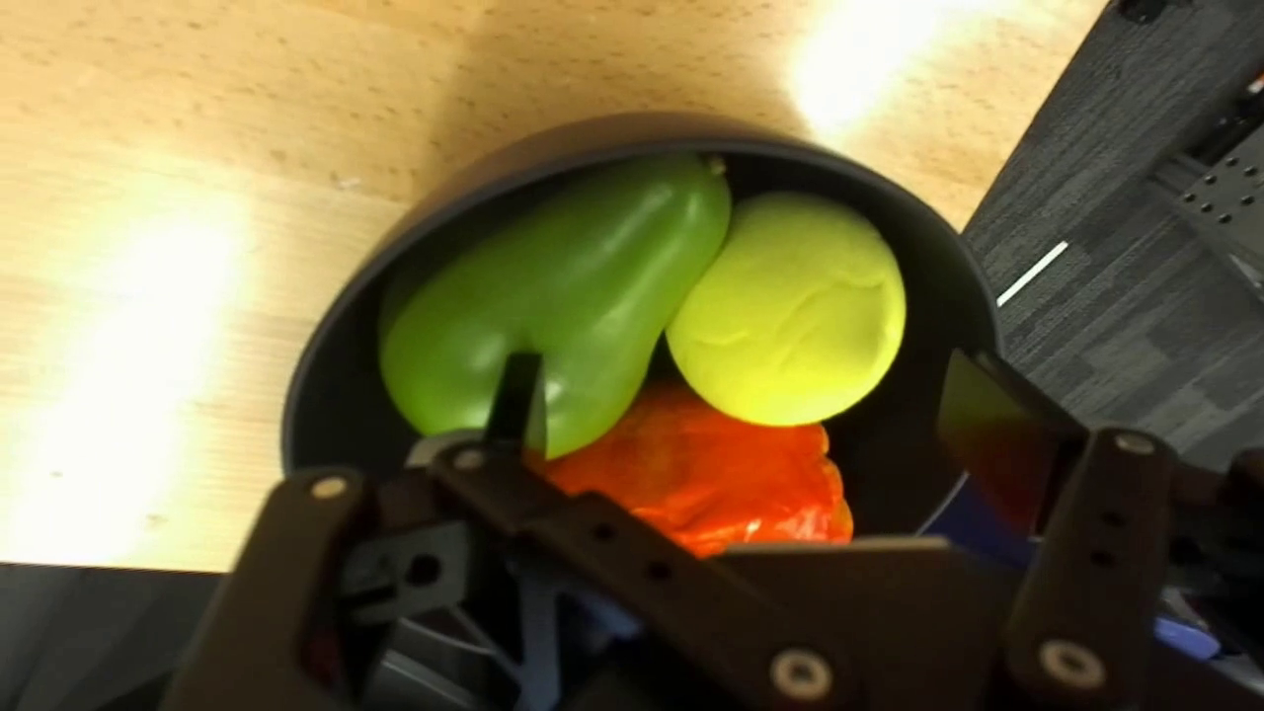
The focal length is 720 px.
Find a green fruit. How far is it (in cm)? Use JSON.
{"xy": [568, 287], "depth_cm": 15.1}
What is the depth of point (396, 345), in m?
0.158
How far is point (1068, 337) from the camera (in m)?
1.488
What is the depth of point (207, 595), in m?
1.087
